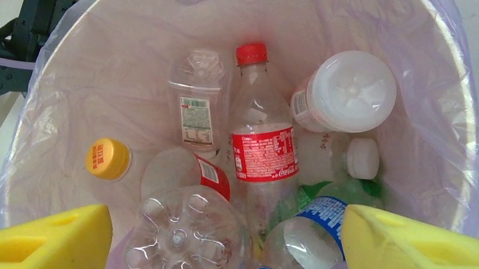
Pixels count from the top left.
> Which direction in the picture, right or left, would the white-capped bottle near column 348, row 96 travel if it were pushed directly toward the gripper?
Left
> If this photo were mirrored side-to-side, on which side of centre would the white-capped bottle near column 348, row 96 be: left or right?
Left
